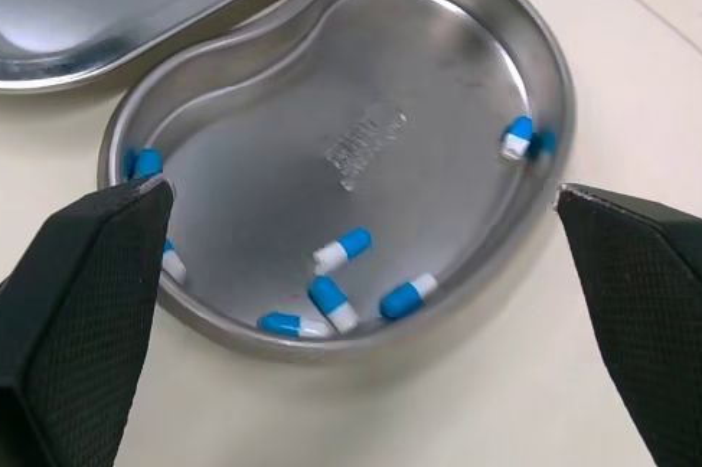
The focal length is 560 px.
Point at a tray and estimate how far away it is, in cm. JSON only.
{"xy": [358, 108], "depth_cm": 21.3}
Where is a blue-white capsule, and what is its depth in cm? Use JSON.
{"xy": [408, 296], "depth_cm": 17.2}
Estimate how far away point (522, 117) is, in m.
0.22
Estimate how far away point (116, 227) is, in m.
0.08
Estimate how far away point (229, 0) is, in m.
0.20
